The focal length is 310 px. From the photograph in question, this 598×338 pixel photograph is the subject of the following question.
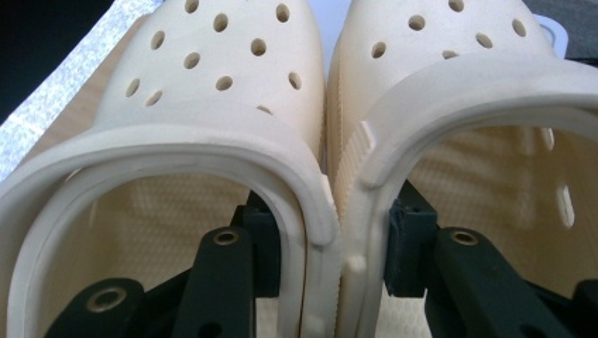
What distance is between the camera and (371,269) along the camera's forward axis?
80mm

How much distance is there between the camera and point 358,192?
0.08m

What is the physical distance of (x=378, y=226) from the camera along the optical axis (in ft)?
0.26

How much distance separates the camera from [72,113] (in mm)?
446

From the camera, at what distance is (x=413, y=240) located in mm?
73

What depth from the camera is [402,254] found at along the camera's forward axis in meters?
0.07

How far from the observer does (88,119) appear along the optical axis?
44.1cm

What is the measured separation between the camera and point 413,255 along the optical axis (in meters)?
0.07

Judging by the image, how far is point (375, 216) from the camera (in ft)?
0.26
